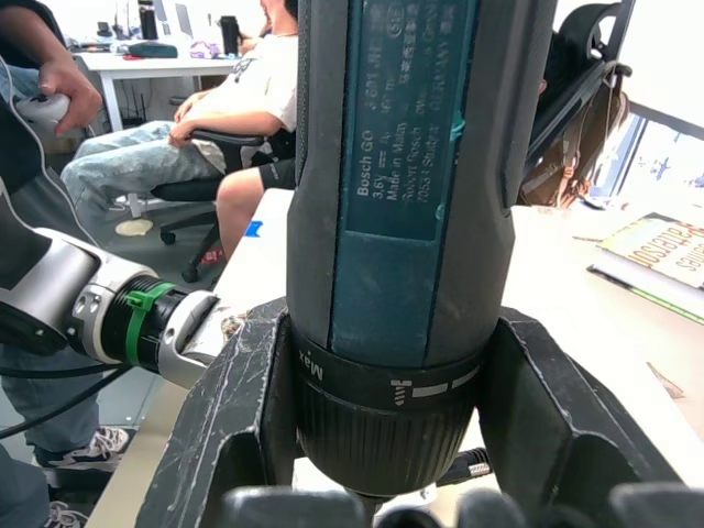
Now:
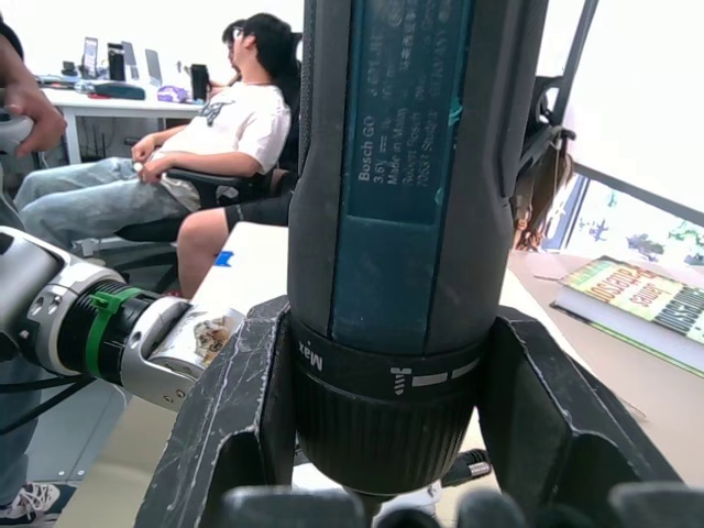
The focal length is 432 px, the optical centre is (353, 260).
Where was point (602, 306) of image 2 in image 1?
[644, 271]
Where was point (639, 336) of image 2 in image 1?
[684, 302]
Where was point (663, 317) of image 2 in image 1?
out of view
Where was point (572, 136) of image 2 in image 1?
[628, 73]
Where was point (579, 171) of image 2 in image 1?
[635, 111]
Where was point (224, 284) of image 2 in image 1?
[254, 254]
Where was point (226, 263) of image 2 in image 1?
[255, 233]
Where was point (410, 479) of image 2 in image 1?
on the gripper
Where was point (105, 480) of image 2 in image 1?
[146, 449]
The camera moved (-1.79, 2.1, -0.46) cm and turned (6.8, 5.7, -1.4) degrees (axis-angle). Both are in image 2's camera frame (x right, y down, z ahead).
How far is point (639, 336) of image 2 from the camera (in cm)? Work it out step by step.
Match in image 1: (684, 302)
Lens distortion: small
With the camera's turn undone = (684, 302) rotated by (-6.8, -5.7, 1.4) degrees = (624, 357)
Shift in y = 357 - 336 = 21 px
Pixels from centre = 357 - 260 = 97 px
Depth = (focal length * move down - pixels from centre * move ahead) / shift = (432 * 2.1 - 97 * (-0.46)) / 21 = (907.2 - (-44.62)) / 21 = 951.82 / 21 = 45.3 cm
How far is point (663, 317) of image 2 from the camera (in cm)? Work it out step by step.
Match in image 1: out of view, so can't triangulate
Depth by eye: about 43.7 cm
